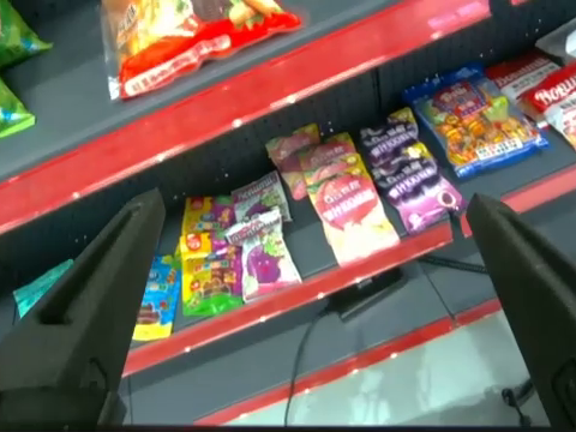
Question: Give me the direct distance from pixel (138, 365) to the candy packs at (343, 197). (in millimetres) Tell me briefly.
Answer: Best guess: 474 mm.

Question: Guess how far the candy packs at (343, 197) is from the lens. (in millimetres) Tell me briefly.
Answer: Looks like 705 mm.

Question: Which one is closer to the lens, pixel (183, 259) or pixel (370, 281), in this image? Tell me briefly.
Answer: Pixel (183, 259) sits closer.

